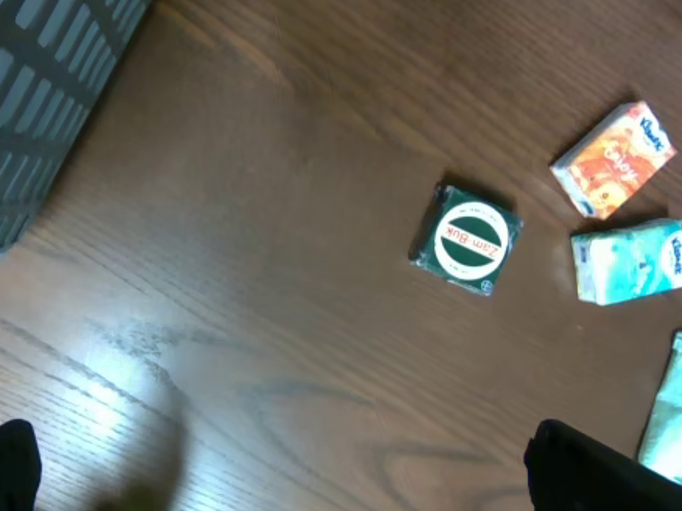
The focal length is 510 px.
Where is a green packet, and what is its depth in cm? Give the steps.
Location: (467, 242)
Edge pixels: (446, 278), (482, 202)
Size in pixels = sqrt((482 - 446)**2 + (278 - 202)**2) = 84 px
Physical size ~ 6.0 cm
Distance from the camera = focal length * physical size / size in pixels = 510 * 6.0 / 84 = 36.4 cm
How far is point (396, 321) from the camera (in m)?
0.393
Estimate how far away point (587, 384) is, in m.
0.414
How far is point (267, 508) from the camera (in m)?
0.403
